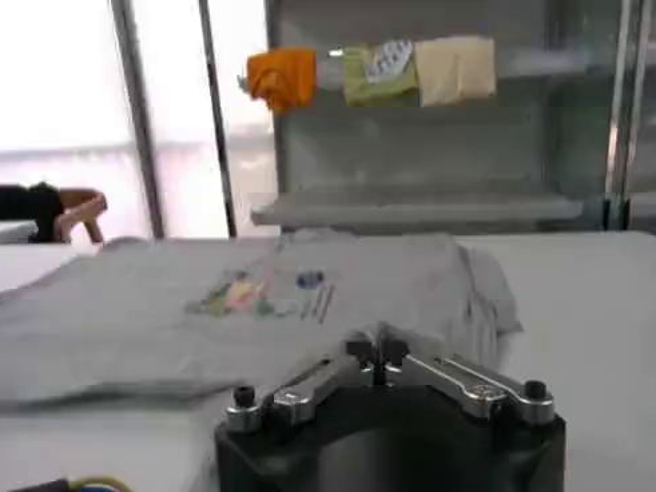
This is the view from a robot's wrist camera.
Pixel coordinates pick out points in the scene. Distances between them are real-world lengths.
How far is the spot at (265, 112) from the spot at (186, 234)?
0.67 m
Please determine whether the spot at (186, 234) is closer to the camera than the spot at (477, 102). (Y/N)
N
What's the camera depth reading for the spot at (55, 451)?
0.27 m
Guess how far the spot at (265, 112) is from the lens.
1.81 m
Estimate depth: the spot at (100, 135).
2.05 m
